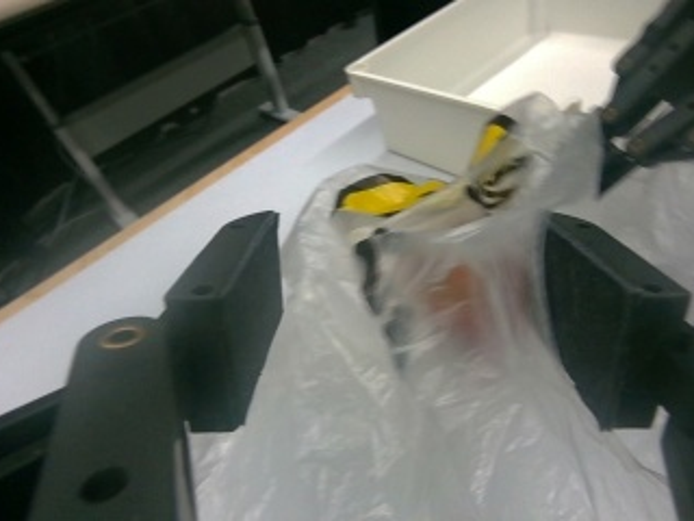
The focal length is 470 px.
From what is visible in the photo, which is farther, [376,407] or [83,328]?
[83,328]

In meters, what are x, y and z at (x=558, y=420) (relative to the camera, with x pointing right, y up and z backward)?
(0.108, -0.082, -0.233)

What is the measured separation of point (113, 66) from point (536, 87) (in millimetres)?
1626

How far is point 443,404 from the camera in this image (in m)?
0.250

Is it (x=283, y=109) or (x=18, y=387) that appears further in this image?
(x=283, y=109)

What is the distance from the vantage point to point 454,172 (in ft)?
1.283

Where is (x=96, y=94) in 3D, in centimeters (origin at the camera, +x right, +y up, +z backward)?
(-84.7, 56.4, -164.5)

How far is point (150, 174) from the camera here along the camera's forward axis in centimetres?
185.3

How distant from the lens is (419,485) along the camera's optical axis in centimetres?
22.9

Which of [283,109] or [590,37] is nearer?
[590,37]

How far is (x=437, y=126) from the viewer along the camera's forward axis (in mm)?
363

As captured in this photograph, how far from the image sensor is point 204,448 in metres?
0.272

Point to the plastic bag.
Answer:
(437, 359)

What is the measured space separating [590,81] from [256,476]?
46.2 cm

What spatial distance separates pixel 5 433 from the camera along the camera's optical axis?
6.4 centimetres

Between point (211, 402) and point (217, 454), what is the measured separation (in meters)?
0.210

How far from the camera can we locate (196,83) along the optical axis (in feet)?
5.902

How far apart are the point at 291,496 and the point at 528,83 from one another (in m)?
0.443
